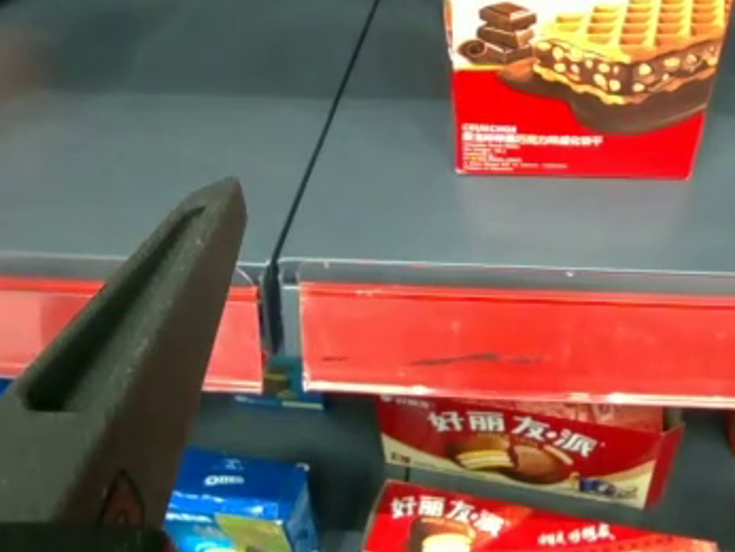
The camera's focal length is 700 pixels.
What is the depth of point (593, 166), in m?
0.291
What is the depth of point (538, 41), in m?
0.257
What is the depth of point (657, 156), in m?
0.286
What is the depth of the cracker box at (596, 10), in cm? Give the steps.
Real span ~ 10.2 cm
Edge pixels: (445, 10), (731, 10)
Apparent span = 731 - 445 = 286 px
Distance = focal length * real span / apparent span = 700 * 10.2 / 286 = 25.0 cm
